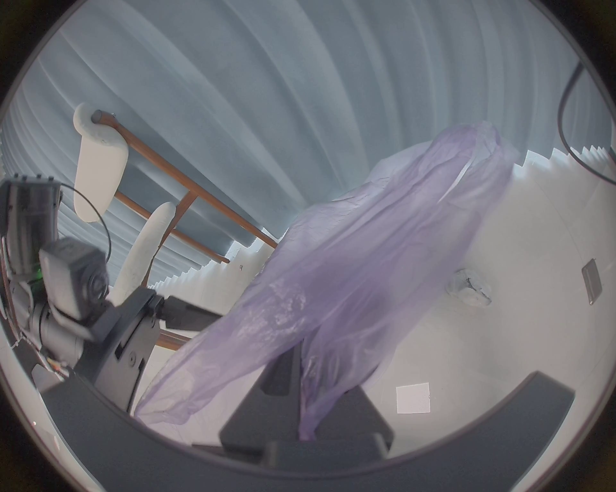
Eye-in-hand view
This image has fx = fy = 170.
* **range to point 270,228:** 26 inches
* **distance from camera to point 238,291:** 29 inches
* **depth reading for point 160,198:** 19 inches
